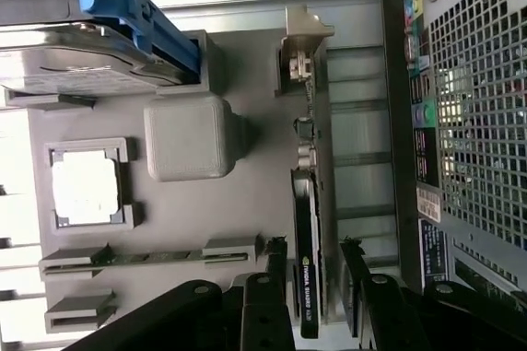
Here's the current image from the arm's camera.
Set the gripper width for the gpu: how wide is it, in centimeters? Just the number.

1.2

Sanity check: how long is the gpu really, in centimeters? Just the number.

9.2

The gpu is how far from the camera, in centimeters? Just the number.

19.0

